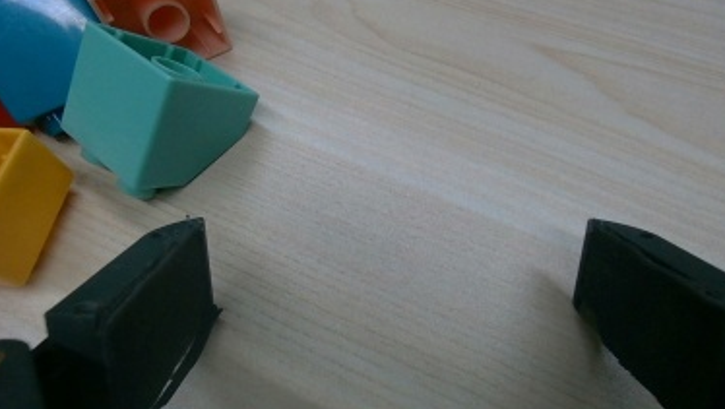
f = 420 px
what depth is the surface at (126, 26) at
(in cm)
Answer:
Somewhere near 11.7 centimetres.
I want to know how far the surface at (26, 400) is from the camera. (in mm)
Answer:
45 millimetres from the camera.
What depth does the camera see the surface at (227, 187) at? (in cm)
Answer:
It's roughly 11.5 centimetres from the lens.
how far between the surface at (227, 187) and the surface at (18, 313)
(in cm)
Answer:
Looks like 5.7 centimetres.
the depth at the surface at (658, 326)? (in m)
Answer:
I'd say 0.068 metres.
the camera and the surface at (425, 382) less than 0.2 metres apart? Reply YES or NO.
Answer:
YES
